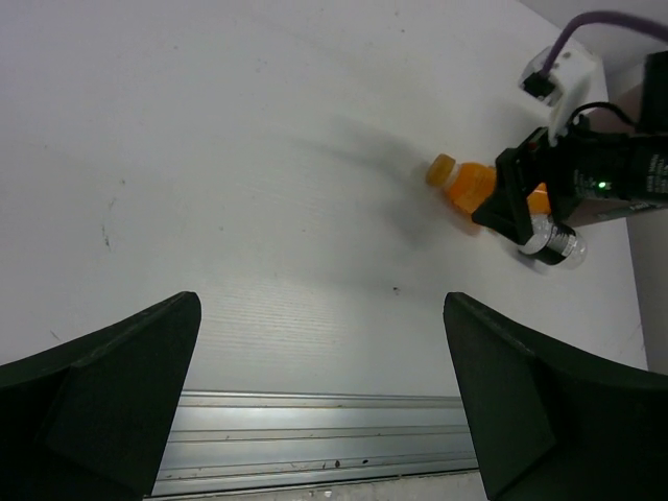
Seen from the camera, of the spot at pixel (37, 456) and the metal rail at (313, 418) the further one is the metal rail at (313, 418).
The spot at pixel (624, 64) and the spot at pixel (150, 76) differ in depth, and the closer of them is the spot at pixel (150, 76).
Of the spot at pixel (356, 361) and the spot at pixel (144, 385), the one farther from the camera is the spot at pixel (356, 361).
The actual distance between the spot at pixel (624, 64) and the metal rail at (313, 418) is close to 98.3 cm.
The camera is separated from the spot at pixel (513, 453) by 9.2 cm.
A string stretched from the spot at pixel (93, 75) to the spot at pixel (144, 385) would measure 35.1 cm.
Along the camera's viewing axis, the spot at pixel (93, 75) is 35.3 cm out.
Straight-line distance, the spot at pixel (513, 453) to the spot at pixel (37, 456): 9.6 cm.
